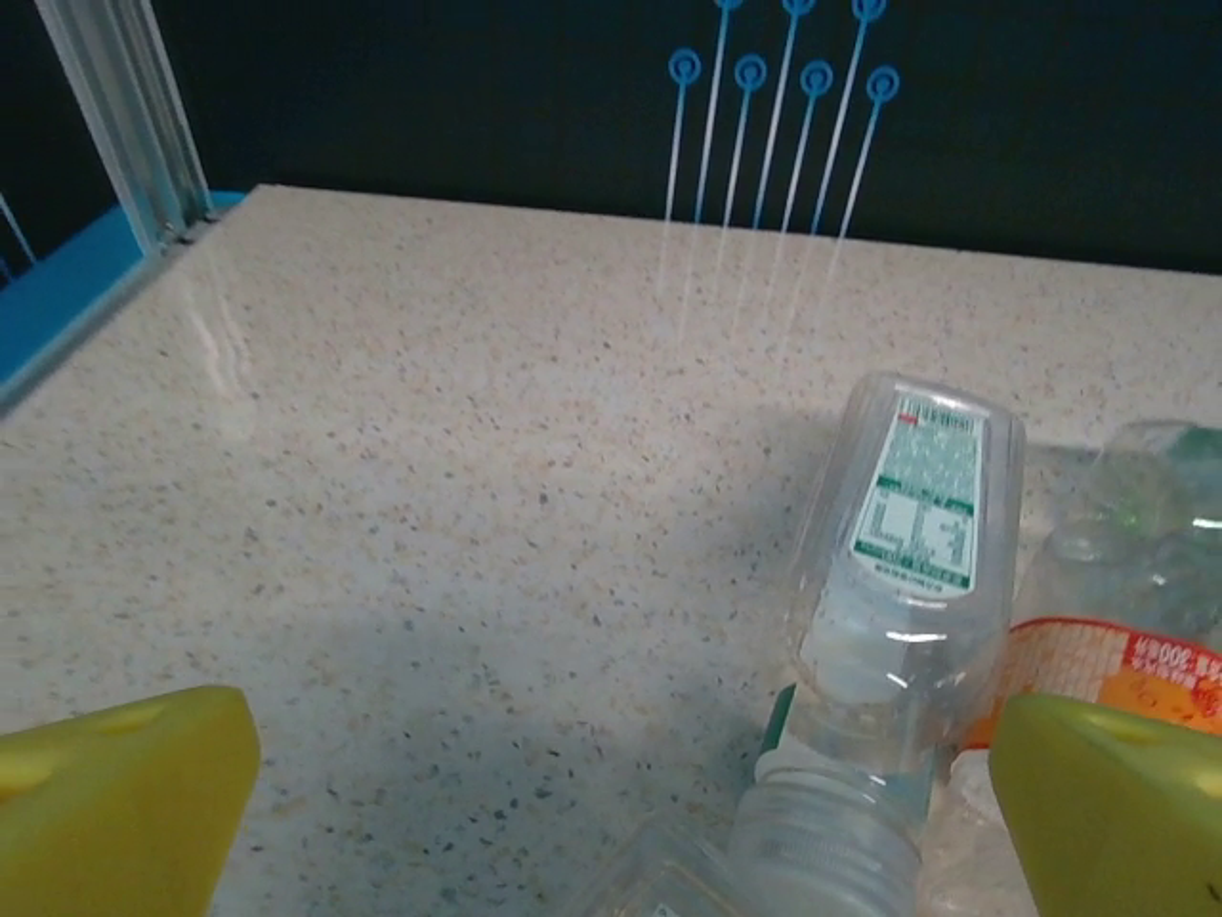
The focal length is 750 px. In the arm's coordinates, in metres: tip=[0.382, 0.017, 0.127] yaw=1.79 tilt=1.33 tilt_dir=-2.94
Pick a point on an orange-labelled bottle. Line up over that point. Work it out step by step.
Orange-labelled bottle: pixel (1127, 669)
Where the gripper would land: below the picture
Gap right in the picture ≈ 0.124 m
Gap up in the picture ≈ 0.053 m
Picture right, in the arm's axes = (cos(yaw), sin(yaw)) = (cos(1.79), sin(1.79)) = (-0.217, 0.976)
Picture up, in the arm's axes = (-sin(yaw), cos(yaw)) = (-0.976, -0.217)
Move = gap right × picture right + gap up × picture up = 0.124 × (-0.217, 0.976) + 0.053 × (-0.976, -0.217) = (-0.079, 0.110) m
New position = tip + move = (0.382, 0.017) + (-0.079, 0.110) = (0.303, 0.127) m
Length of the move = √((-0.079)² + 0.110²) = 0.135 m
Lined up before moving (within 0.02 m)? 0.135 ≥ 0.02, so no
